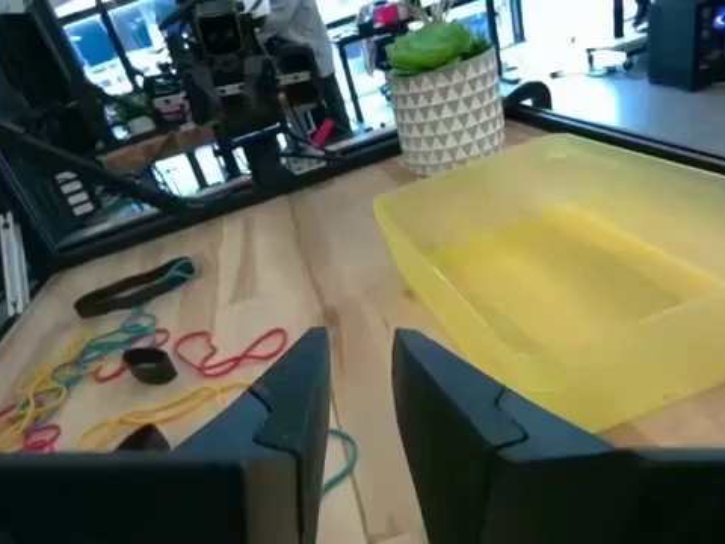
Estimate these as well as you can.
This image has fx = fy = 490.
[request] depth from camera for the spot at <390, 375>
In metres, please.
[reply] 0.334m
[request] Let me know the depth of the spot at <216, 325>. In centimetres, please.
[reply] 44.9cm
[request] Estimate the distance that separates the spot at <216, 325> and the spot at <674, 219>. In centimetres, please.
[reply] 37.7cm
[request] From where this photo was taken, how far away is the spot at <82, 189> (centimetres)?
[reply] 70.3cm
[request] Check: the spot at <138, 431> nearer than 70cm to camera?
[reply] yes
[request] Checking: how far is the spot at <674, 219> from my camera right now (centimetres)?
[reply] 36.9cm
